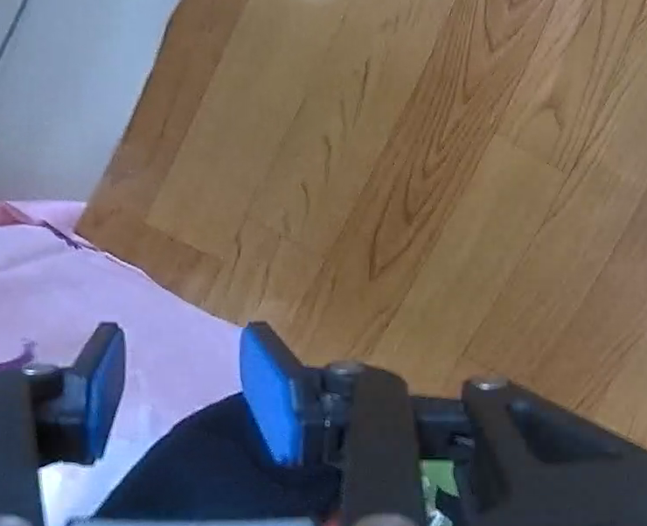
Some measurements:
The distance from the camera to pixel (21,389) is 8.7 cm.
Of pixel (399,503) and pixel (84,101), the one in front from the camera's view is pixel (399,503).
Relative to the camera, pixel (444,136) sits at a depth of 57.7 cm.
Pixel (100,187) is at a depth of 57.9 cm.
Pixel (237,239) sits 59.7 cm from the camera.
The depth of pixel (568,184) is 58.9 cm.
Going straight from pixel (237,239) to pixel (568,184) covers 31.5 cm.
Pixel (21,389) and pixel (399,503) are 5.5 cm apart.
